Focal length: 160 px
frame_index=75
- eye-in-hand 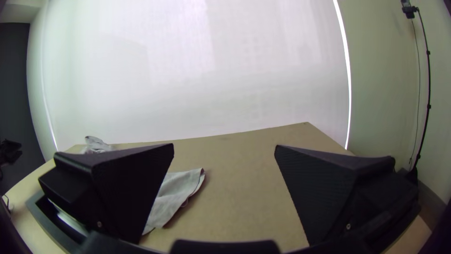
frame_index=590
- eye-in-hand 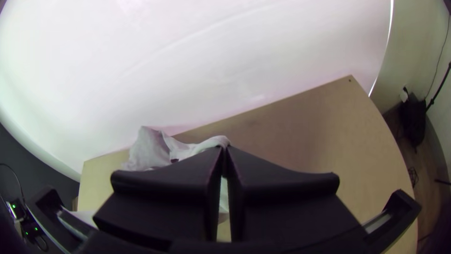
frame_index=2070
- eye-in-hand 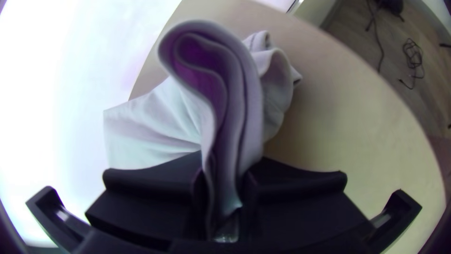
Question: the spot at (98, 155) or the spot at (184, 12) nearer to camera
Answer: The spot at (184, 12) is closer to the camera.

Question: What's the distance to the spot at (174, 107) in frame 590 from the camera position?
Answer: It's roughly 40.6cm from the lens.

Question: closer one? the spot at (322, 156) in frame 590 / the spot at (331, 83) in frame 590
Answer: The spot at (322, 156) in frame 590 is nearer.

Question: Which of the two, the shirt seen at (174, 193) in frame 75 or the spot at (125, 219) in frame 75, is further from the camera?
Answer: The shirt seen at (174, 193) in frame 75 is the farther one.

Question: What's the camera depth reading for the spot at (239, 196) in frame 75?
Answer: It's 25.5cm away.

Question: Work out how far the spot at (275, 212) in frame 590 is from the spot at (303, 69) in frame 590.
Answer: Approximately 39.9cm.

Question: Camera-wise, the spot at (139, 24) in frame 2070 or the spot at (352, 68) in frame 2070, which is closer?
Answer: The spot at (352, 68) in frame 2070 is closest.

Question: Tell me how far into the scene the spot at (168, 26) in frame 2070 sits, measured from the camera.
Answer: Looks like 19.1cm.

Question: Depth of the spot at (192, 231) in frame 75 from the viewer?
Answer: 18.5cm, roughly.

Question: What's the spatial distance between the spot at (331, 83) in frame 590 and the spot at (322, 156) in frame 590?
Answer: Roughly 20.7cm in a straight line.

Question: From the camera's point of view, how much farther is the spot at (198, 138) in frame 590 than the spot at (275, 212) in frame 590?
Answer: Approximately 38.3cm.

